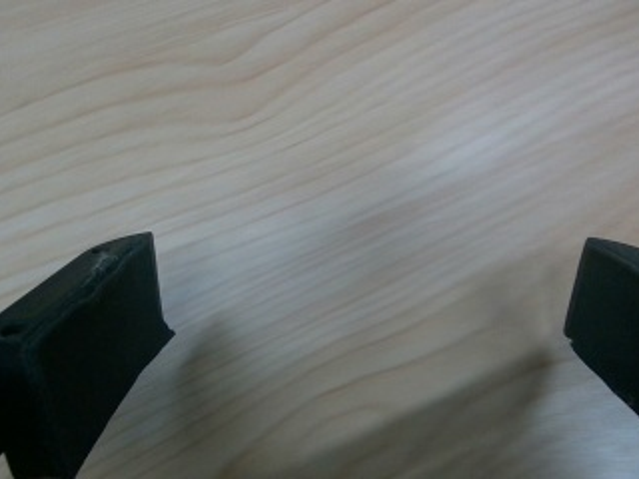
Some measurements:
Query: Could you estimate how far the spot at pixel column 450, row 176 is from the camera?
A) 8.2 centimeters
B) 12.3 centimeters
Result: B
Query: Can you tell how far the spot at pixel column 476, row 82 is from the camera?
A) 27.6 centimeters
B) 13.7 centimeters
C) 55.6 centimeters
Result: B
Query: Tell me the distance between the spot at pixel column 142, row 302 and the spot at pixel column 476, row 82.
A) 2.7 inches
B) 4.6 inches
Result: B
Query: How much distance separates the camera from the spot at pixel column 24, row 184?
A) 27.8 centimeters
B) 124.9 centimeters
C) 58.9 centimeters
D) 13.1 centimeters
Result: D
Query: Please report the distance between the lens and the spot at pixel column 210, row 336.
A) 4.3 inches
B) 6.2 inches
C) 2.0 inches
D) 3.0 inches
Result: A
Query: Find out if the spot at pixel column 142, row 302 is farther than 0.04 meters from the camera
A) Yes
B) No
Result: A
